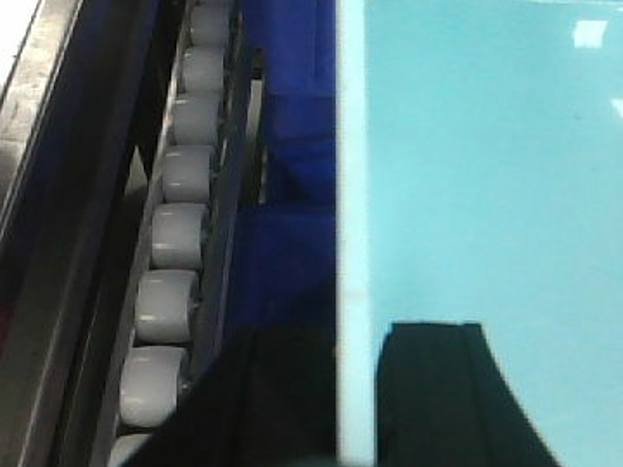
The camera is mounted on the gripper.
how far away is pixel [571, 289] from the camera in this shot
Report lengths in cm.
Looks like 21.2 cm.
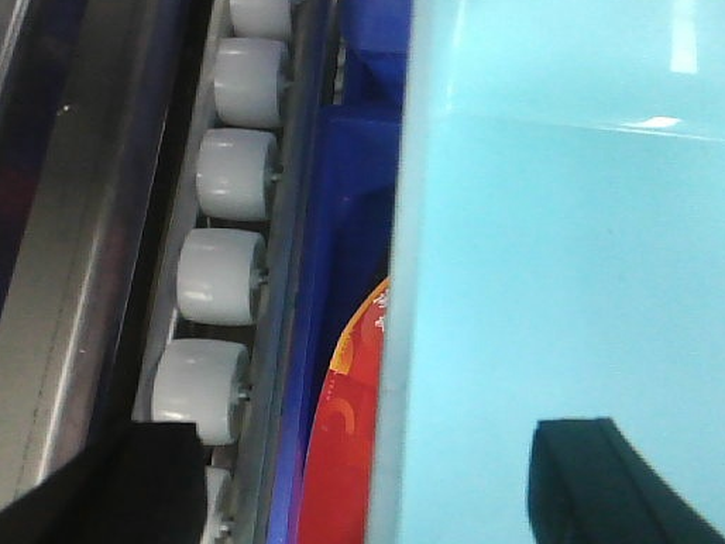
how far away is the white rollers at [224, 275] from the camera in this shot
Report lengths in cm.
Looks like 23.2 cm.
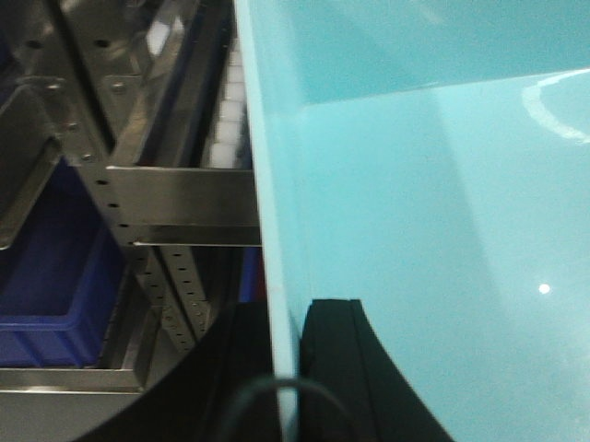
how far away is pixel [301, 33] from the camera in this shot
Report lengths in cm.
Looks like 20.8 cm.
